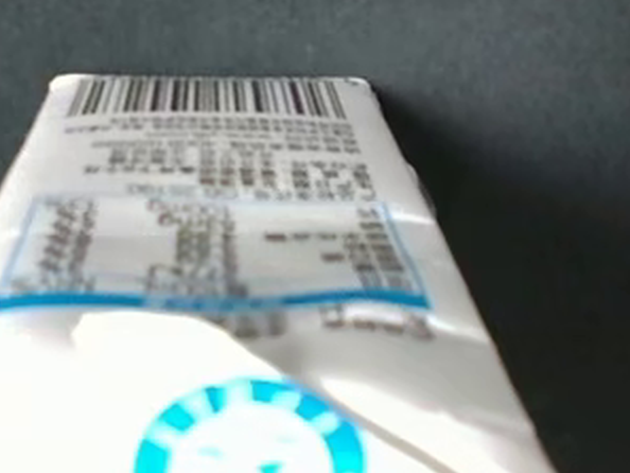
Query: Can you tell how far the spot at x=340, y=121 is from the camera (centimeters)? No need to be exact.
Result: 15 centimeters
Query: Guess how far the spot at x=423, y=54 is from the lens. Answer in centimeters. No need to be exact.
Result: 17 centimeters
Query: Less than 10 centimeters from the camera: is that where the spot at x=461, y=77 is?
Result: no
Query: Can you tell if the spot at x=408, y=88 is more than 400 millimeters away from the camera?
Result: no
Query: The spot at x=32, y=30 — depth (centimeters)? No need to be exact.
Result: 17 centimeters
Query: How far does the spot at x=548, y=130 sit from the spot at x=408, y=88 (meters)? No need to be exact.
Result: 0.02 meters
